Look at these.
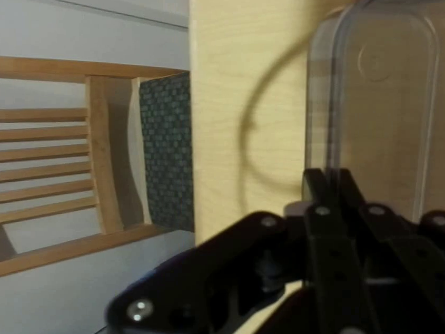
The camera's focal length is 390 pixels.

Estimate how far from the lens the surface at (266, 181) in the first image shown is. Around 405 millimeters.
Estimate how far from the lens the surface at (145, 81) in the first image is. Around 1035 millimeters.
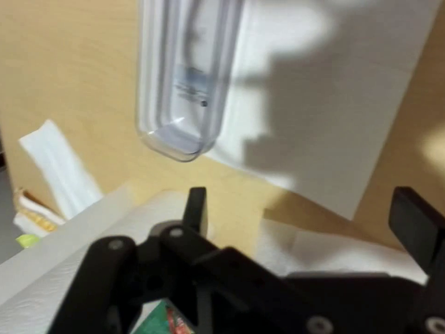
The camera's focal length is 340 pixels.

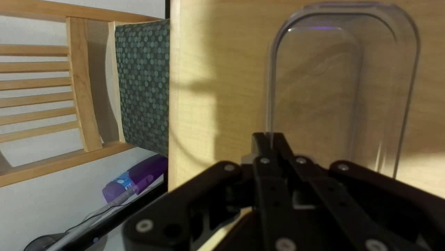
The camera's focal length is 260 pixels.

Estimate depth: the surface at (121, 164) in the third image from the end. Around 1114 millimeters.
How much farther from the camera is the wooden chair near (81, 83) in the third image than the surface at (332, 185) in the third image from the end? 650 millimeters.
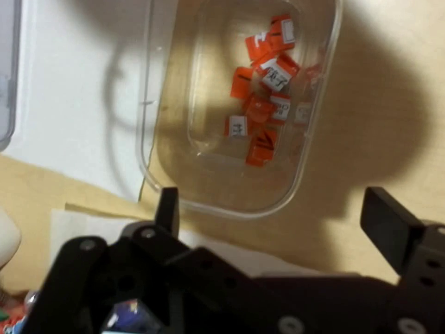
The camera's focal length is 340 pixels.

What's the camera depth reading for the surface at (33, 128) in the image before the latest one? Around 756 millimeters.
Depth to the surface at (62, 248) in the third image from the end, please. Around 382 millimeters.
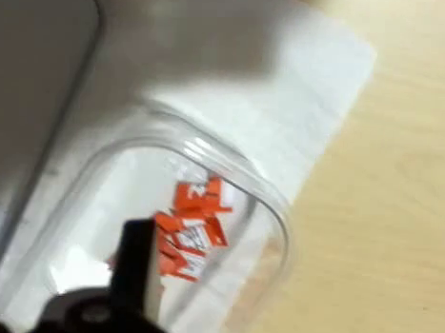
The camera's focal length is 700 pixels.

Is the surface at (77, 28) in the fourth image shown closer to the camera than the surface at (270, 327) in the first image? Nope.
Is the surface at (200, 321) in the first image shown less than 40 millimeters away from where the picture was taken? Nope.
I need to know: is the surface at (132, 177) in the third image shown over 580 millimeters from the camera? Yep.
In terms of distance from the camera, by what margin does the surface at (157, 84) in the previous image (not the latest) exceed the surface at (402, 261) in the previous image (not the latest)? Around 195 millimeters.
